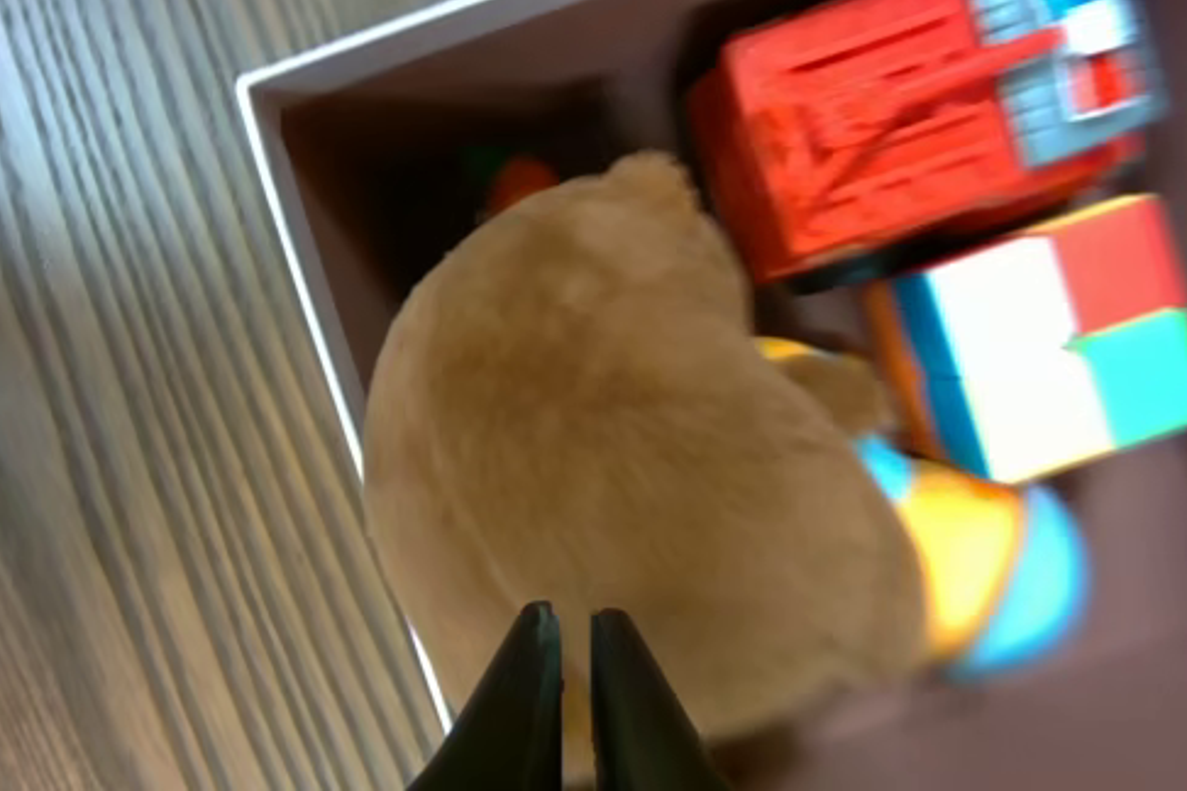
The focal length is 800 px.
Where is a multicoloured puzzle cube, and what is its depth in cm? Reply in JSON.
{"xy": [1046, 355], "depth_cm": 16.6}
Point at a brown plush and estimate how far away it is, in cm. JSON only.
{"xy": [611, 469], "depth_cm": 11.9}
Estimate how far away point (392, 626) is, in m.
0.224
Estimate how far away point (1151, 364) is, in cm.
16.6
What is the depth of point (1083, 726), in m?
0.197
